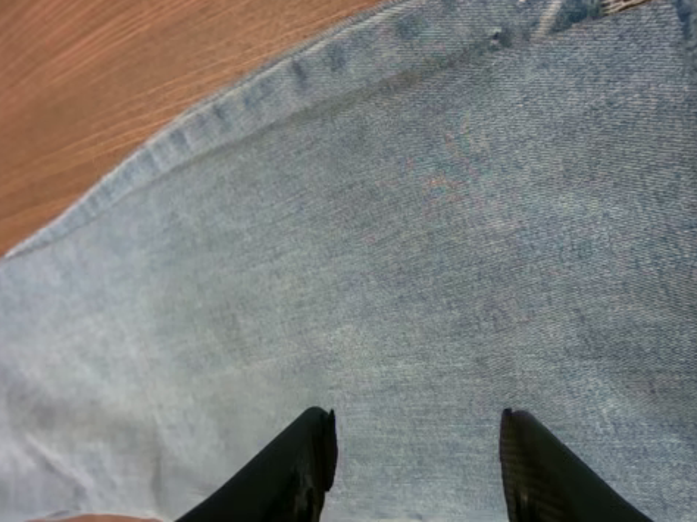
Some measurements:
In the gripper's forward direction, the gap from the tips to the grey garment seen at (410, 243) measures 2.8 inches.
